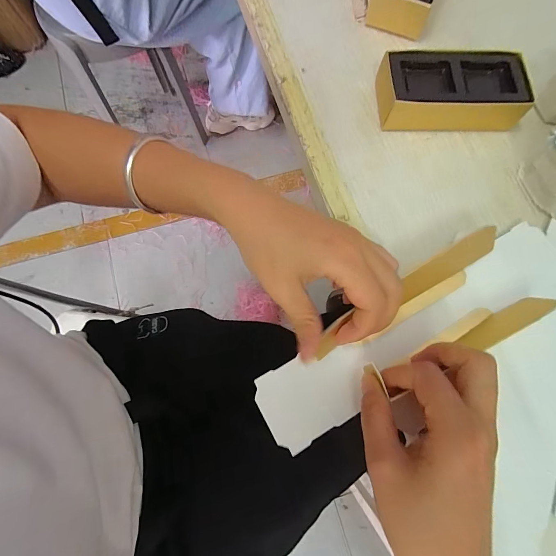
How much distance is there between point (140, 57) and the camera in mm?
1182

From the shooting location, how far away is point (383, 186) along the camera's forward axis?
0.26m

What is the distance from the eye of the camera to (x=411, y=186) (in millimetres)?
260

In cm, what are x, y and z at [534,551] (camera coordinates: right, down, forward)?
(15.2, 16.2, 18.6)

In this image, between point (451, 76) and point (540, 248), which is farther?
point (451, 76)

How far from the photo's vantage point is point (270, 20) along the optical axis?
0.31 metres

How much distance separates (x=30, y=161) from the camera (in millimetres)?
231

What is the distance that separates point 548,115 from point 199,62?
1.33m

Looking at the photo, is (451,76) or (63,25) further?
(63,25)

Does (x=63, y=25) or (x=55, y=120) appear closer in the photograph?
(x=55, y=120)

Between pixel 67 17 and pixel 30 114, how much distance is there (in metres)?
0.59

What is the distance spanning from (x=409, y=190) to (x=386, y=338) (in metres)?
0.12

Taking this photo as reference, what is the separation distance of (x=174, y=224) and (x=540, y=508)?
40.36 inches

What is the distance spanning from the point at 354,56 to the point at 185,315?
14.63 inches

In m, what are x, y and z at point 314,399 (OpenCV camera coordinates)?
(0.025, 0.083, 0.215)

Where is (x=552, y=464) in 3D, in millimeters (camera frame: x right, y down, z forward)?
(178, 121, 204)

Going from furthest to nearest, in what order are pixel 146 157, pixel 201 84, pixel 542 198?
pixel 201 84 → pixel 542 198 → pixel 146 157

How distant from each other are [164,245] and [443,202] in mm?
924

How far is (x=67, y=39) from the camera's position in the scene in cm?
68.8

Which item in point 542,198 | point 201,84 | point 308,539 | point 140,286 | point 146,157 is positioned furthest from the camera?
point 201,84

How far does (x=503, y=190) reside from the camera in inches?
10.27

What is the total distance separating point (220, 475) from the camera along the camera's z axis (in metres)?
0.32

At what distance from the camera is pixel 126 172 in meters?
0.23
